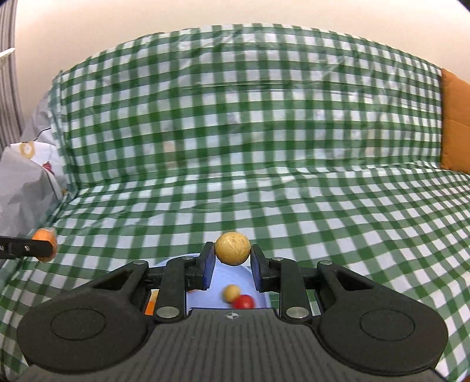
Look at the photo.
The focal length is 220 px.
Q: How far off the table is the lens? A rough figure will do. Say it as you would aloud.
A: Two hundred ninety-seven millimetres
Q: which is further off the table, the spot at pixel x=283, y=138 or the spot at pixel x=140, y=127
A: The spot at pixel x=140, y=127
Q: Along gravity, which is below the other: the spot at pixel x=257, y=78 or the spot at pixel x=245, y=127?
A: The spot at pixel x=245, y=127
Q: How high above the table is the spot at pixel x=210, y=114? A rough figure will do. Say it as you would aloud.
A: One hundred fifty-three millimetres
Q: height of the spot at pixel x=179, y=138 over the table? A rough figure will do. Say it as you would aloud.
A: Ninety-nine millimetres
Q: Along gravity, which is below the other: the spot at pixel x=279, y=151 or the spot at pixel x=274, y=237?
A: The spot at pixel x=274, y=237
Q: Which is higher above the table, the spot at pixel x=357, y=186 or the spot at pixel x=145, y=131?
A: The spot at pixel x=145, y=131
